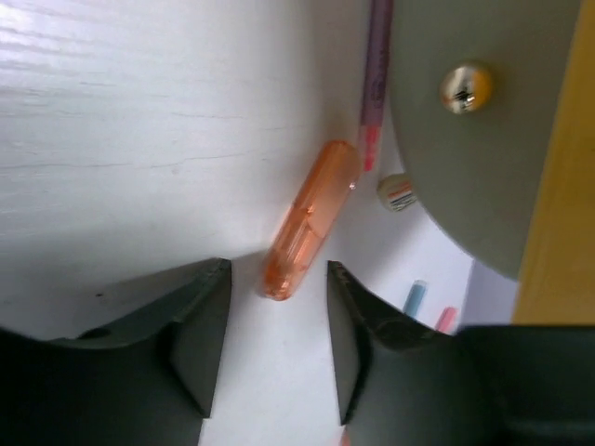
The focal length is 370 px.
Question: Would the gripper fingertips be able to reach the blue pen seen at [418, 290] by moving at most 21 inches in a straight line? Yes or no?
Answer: yes

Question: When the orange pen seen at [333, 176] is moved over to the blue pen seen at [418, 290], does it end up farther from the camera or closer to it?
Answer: farther

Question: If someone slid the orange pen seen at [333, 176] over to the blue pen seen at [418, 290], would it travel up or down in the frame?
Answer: down

